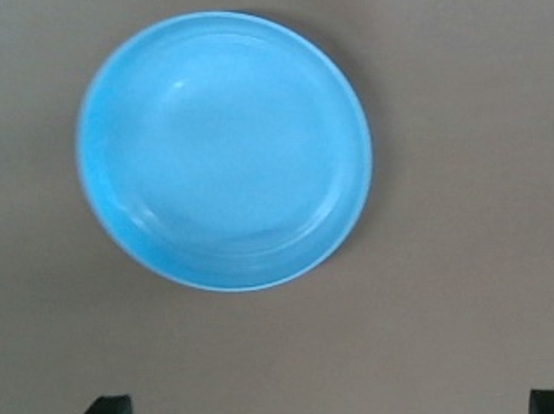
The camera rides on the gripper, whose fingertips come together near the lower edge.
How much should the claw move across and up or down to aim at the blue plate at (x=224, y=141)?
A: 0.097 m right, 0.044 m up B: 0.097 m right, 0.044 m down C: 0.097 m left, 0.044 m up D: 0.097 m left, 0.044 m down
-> C: 0.097 m left, 0.044 m up
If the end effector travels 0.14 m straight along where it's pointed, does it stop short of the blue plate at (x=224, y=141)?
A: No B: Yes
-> B: Yes
